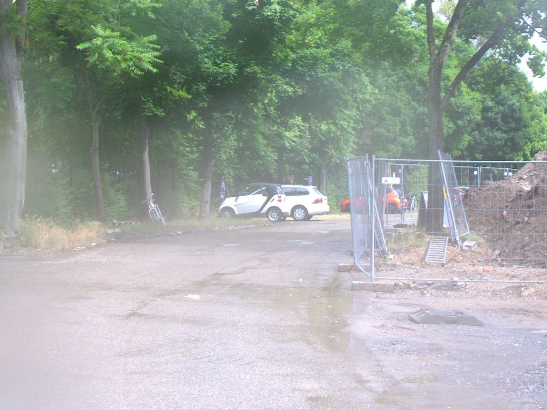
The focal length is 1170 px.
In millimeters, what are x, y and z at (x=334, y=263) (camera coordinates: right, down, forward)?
(1232, 1168, 23678)

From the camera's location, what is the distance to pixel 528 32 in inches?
972

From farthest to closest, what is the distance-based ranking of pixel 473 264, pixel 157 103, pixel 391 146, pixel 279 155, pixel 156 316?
pixel 391 146, pixel 279 155, pixel 157 103, pixel 473 264, pixel 156 316

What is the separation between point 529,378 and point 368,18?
19.8 metres

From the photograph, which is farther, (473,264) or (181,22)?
(181,22)

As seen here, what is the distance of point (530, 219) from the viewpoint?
2851 cm

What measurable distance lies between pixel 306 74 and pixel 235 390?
28.8 metres

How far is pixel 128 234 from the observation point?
3034cm

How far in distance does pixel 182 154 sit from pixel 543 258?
23758 millimetres

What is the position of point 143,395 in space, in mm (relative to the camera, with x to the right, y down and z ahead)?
(-1029, 1499, 9243)

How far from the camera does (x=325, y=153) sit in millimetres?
62696

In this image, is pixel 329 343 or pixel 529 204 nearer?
pixel 329 343

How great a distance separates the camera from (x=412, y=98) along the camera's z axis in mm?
72708

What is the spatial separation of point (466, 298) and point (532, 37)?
11413 mm

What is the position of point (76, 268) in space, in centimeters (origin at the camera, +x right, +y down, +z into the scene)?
(-376, 119, 2227)

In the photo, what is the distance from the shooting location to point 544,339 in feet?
46.2

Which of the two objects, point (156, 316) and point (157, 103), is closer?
point (156, 316)

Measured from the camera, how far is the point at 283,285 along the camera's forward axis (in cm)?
1924

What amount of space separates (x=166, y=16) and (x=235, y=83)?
6014mm

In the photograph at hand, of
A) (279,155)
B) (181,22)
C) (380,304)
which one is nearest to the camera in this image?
(380,304)

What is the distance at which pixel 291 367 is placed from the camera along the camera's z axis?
1073 cm

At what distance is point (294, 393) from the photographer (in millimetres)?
9348

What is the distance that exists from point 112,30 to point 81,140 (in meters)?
14.9
